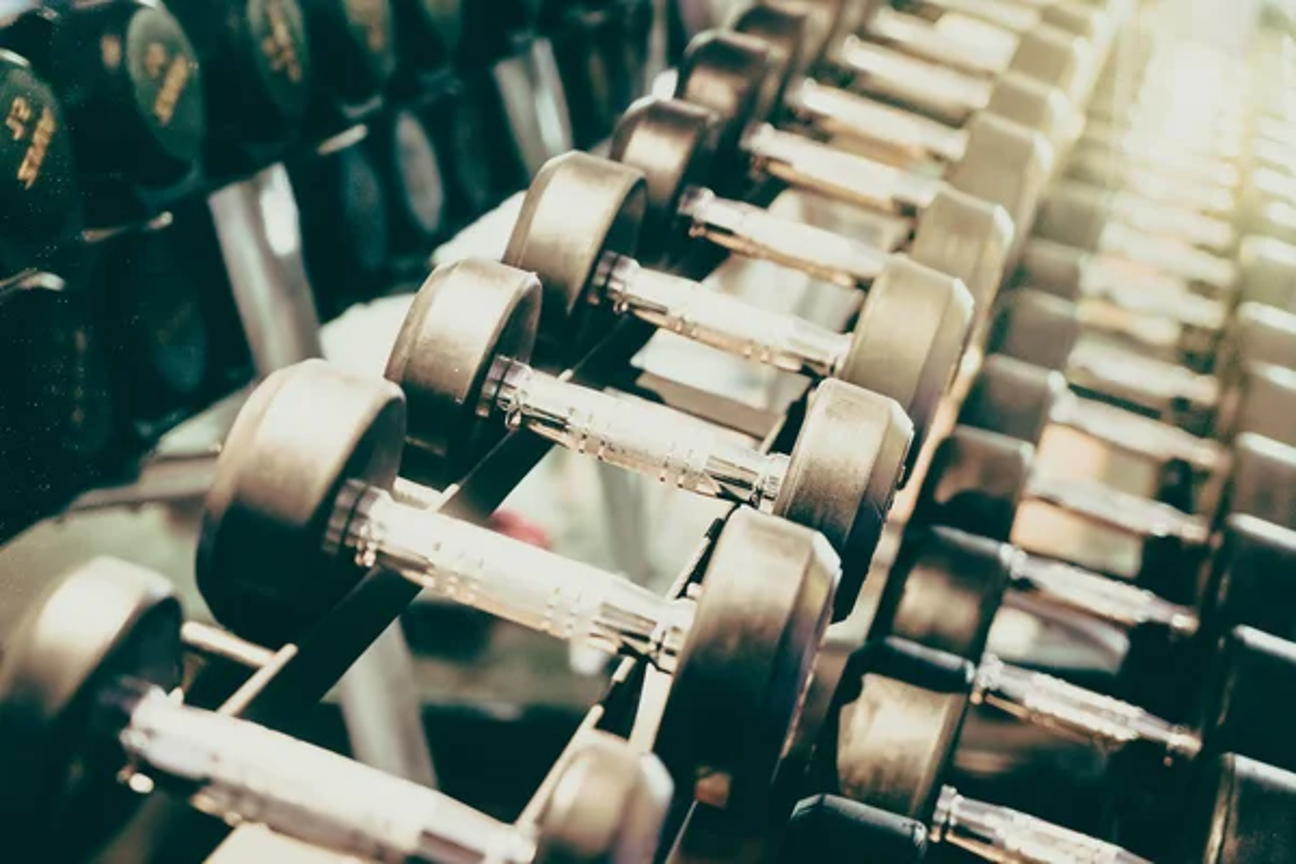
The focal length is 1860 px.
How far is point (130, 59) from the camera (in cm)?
101.4
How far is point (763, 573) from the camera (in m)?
0.81
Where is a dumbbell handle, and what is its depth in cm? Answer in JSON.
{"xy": [513, 577], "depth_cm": 87.1}
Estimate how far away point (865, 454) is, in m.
0.90
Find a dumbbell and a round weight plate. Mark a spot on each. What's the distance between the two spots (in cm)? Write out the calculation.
Dumbbell: at (359, 525), depth ≈ 86.9 cm
Round weight plate: at (746, 659), depth ≈ 80.3 cm
Offset across the image ≈ 18.5 cm
Depth offset = 86.9 - 80.3 = 6.6 cm
Total distance = sqrt(offset across the image^2 + depth offset^2) = sqrt(18.5^2 + 6.6^2) = 19.6 cm
